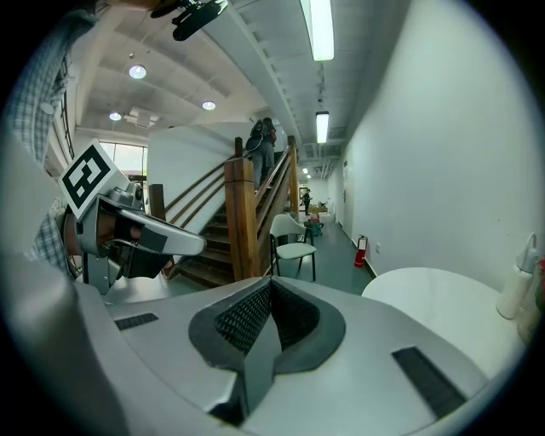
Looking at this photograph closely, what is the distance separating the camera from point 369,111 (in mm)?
1183

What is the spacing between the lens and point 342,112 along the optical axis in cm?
197.0

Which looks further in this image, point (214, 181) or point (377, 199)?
point (214, 181)

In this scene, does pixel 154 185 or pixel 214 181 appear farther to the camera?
pixel 214 181

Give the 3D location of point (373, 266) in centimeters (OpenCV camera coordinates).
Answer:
(129.0, 65.9, 132.9)

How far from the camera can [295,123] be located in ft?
7.844

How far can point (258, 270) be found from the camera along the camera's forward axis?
1.003 metres

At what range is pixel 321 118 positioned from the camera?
177.8 centimetres

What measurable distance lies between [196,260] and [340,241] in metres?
2.887

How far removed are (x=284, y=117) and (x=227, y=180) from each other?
6.611ft

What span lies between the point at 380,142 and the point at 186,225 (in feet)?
9.569

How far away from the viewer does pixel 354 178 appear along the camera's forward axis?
2347 millimetres

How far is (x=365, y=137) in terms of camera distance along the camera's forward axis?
4.947 feet

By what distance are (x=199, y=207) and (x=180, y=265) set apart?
1.025m

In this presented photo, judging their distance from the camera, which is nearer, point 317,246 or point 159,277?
point 159,277

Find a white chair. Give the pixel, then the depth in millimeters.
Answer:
(293, 249), 1404 millimeters

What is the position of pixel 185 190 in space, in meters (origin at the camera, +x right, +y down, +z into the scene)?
(-1.473, -0.409, 1.942)

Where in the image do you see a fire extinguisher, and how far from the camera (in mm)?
(360,251), 1562 mm

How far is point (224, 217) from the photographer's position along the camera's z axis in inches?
89.71
